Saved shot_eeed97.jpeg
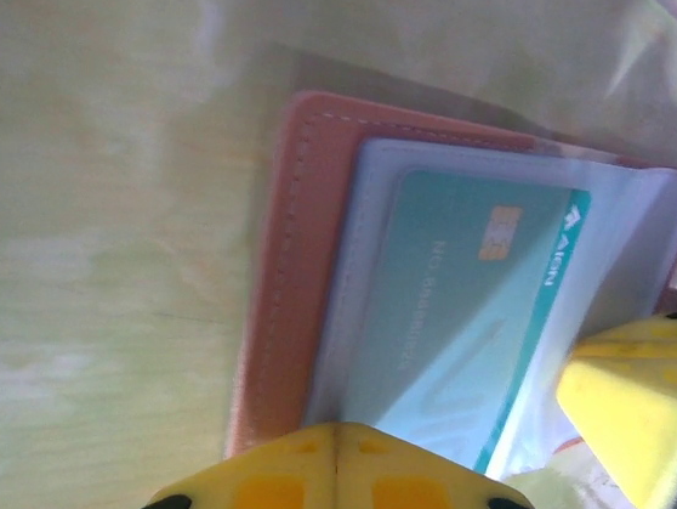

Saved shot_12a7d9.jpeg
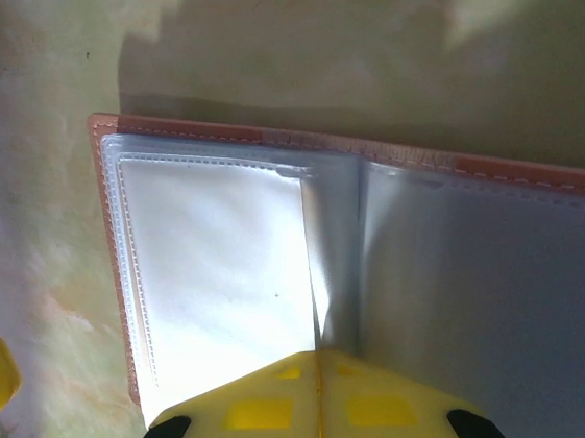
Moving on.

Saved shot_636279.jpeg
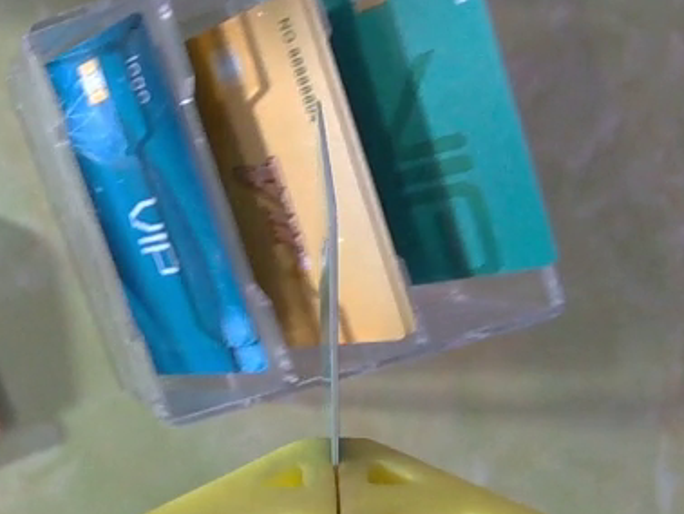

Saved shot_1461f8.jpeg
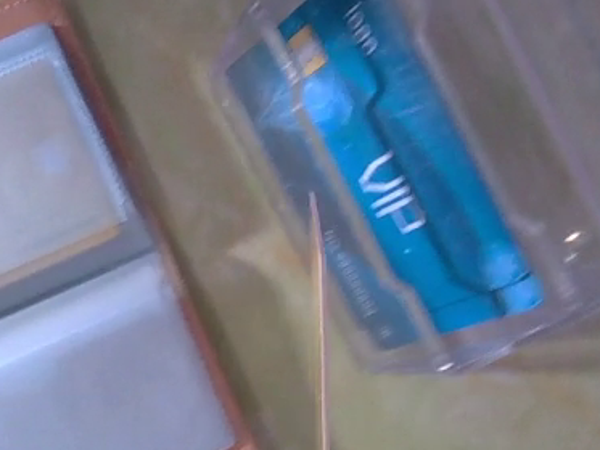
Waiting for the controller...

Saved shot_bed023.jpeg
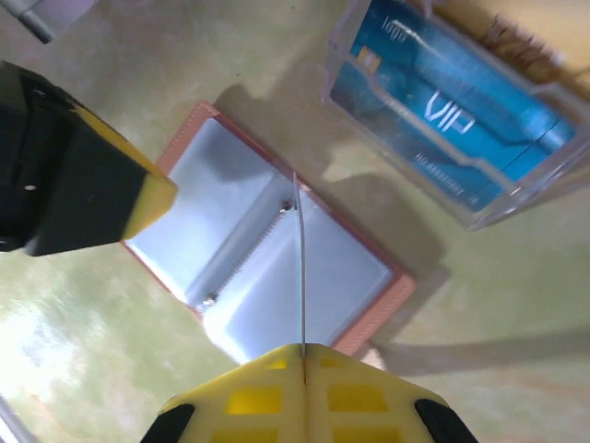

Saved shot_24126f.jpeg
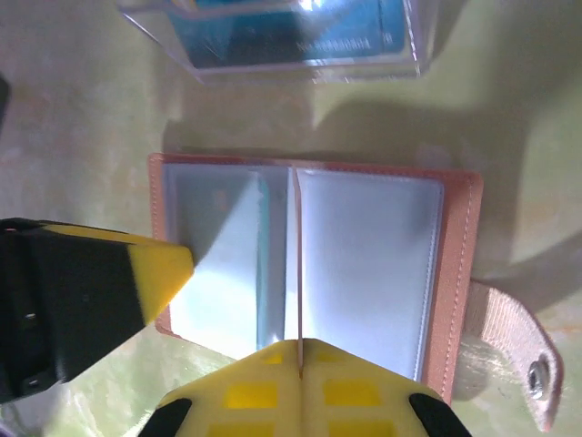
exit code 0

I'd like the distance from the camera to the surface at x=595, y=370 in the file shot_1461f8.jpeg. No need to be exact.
19 centimetres
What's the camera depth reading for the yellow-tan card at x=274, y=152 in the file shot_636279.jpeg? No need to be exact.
17 centimetres
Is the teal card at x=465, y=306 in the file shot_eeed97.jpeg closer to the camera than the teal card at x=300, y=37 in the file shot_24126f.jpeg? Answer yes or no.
yes
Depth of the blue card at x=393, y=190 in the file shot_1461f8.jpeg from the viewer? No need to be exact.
16 centimetres
